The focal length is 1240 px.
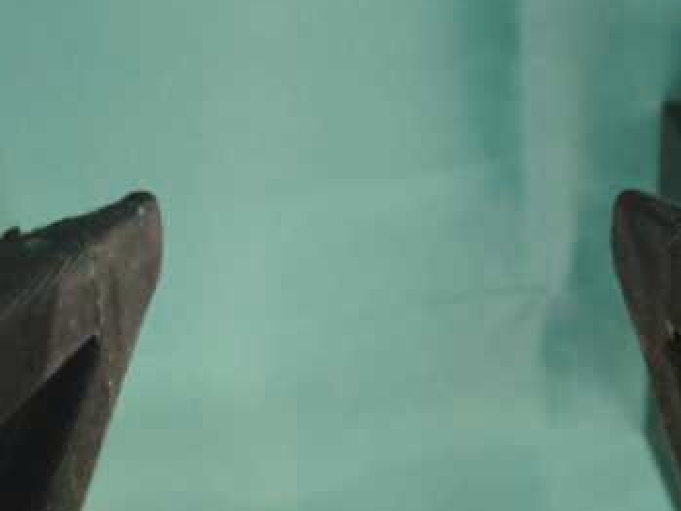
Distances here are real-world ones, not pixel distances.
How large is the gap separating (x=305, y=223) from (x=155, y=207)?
0.250 meters

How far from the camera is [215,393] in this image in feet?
1.475

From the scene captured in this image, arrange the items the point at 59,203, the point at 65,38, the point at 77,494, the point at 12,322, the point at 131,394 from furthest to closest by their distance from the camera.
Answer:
1. the point at 131,394
2. the point at 59,203
3. the point at 65,38
4. the point at 77,494
5. the point at 12,322

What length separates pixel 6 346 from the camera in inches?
4.61

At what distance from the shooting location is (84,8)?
0.370m

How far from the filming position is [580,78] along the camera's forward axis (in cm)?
39.5

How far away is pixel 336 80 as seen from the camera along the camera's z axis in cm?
38.8

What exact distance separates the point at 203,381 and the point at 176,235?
0.061 metres

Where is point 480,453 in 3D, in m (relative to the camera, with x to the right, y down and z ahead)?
(0.053, 0.075, 0.474)

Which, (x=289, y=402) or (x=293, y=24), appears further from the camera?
(x=289, y=402)

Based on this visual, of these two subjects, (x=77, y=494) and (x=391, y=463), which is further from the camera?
(x=391, y=463)

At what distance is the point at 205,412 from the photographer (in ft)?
1.489

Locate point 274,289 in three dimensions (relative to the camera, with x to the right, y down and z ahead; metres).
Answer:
(-0.023, 0.012, 0.428)

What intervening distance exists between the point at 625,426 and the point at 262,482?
138mm

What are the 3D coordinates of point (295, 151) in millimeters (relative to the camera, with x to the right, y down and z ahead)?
(-14, -34, 400)

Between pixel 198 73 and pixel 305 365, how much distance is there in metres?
0.119

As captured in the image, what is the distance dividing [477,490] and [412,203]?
13.1cm

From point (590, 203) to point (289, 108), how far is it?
0.109m

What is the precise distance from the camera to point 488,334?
0.445 meters

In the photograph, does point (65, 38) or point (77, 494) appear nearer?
point (77, 494)

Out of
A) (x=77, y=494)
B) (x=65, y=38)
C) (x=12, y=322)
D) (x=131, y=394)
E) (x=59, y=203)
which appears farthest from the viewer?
(x=131, y=394)

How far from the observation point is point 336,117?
0.395 metres

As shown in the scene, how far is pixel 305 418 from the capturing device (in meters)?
0.459
